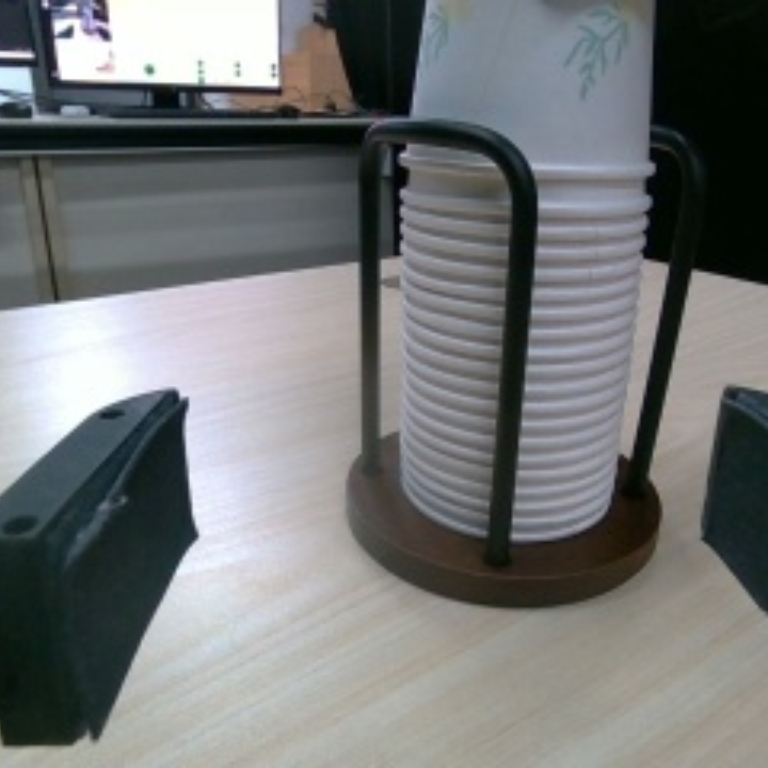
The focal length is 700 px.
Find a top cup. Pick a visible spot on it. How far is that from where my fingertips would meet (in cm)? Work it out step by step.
Where the fingertips would meet: pixel (440, 430), depth ≈ 11.4 cm
Top cup: pixel (532, 65), depth ≈ 16.7 cm
Ahead = object depth - fingertip depth = 16.7 - 11.4 = 5.3 cm
Right of the fingertips ≈ 2.7 cm
Down from the fingertips ≈ -8.5 cm
Distance = √(ahead² + right² + down²) = √(5.3² + 2.7² + (-8.5)²) = 10.4 cm
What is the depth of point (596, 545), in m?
0.210
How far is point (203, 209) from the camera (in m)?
1.674
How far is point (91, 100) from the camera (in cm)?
171.5
